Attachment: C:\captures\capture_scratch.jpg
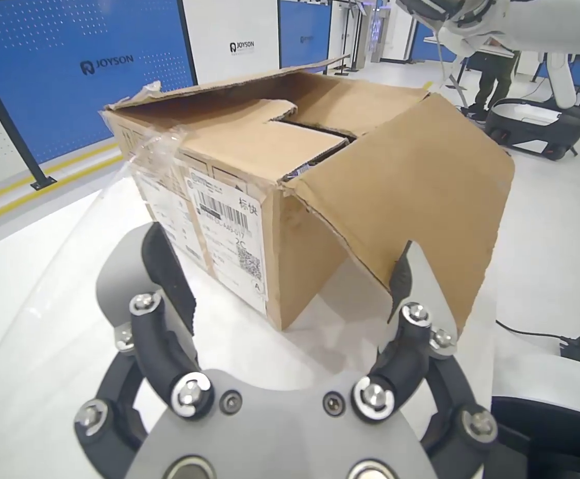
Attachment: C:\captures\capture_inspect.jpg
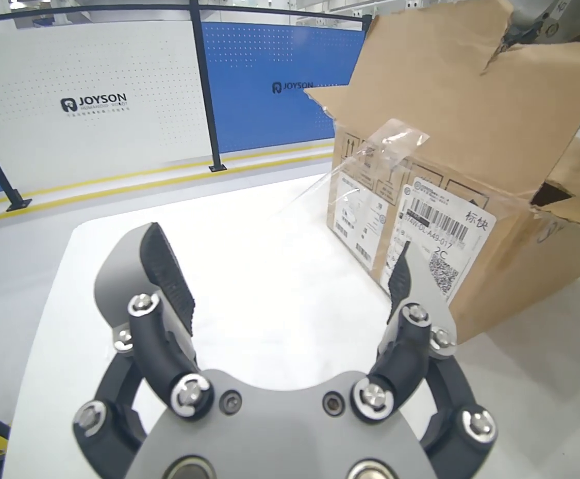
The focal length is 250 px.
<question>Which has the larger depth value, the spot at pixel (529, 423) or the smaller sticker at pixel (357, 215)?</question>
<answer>The smaller sticker at pixel (357, 215).</answer>
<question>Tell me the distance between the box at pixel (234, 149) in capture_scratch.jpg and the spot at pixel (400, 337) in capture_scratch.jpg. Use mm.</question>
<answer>143 mm.</answer>
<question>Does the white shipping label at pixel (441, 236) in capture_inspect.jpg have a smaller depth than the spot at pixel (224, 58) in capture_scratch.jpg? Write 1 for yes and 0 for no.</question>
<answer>1</answer>
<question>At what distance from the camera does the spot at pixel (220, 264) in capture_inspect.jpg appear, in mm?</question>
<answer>334 mm.</answer>
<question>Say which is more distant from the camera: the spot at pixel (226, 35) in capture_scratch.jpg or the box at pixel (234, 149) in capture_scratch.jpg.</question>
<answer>The spot at pixel (226, 35) in capture_scratch.jpg.</answer>
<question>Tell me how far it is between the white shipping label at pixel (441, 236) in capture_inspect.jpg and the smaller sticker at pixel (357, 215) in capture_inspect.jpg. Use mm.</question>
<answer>117 mm.</answer>
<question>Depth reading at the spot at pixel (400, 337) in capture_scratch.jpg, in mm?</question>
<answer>78 mm.</answer>
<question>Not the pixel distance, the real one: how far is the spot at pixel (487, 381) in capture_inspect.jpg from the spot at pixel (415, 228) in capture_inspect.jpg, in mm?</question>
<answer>147 mm.</answer>
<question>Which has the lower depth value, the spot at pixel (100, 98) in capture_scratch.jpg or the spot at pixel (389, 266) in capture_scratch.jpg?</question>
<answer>The spot at pixel (389, 266) in capture_scratch.jpg.</answer>
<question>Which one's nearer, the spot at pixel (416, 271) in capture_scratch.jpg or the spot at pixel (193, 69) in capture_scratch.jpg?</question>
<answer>The spot at pixel (416, 271) in capture_scratch.jpg.</answer>
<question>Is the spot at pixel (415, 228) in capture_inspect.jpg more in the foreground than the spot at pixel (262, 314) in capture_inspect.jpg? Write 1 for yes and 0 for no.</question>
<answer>1</answer>
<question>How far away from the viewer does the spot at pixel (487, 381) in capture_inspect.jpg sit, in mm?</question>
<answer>211 mm.</answer>
